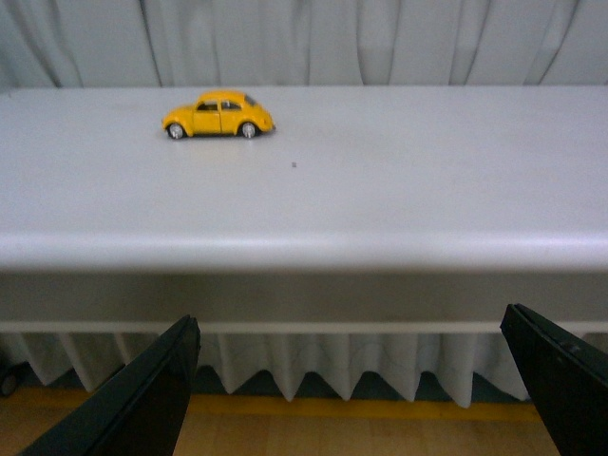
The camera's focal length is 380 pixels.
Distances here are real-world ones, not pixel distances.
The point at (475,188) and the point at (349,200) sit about 12 cm from each other.
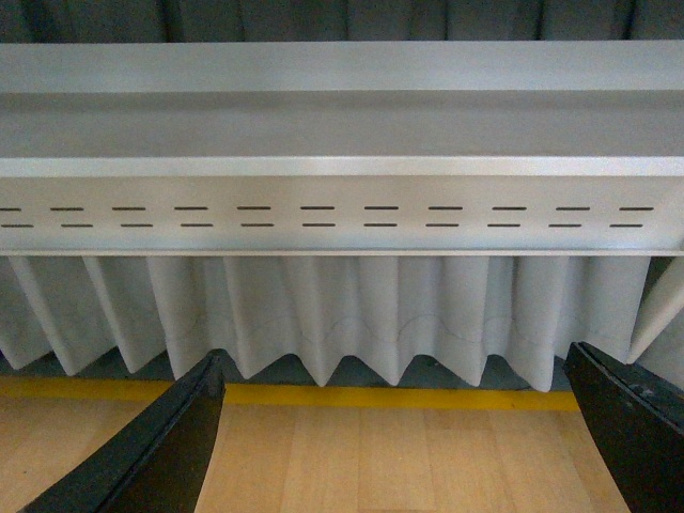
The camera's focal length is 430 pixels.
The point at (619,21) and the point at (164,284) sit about 74 cm from each other.
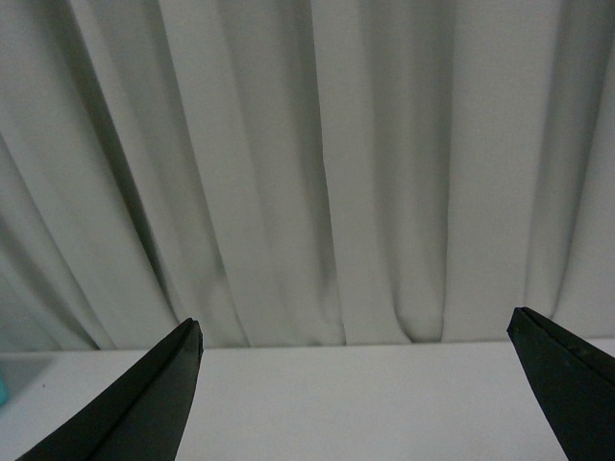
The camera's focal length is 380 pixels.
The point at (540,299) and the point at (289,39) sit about 38 cm from each other.
